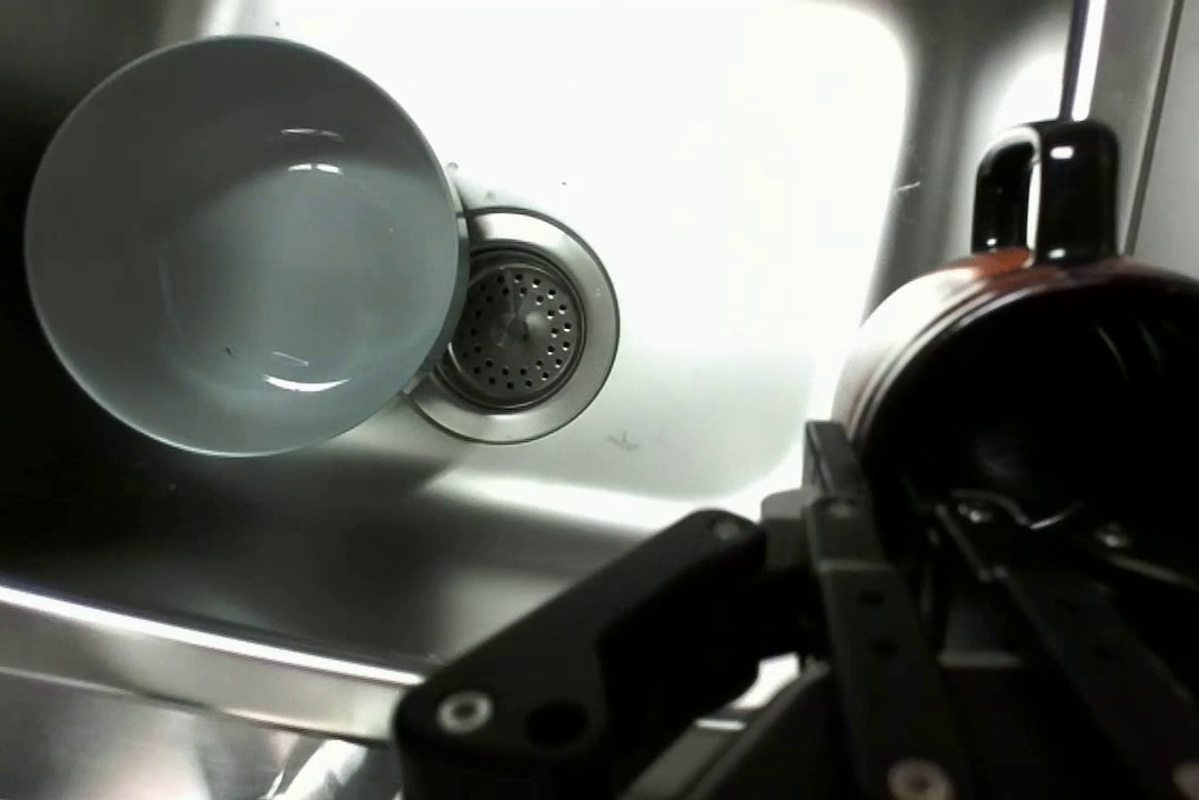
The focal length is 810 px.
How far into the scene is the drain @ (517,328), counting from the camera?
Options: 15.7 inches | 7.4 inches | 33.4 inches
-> 15.7 inches
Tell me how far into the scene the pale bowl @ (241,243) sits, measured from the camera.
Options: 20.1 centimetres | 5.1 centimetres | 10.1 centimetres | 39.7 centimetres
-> 39.7 centimetres
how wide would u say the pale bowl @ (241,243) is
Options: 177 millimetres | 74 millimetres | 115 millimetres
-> 177 millimetres
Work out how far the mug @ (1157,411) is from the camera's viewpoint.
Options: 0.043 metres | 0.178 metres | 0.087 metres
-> 0.178 metres
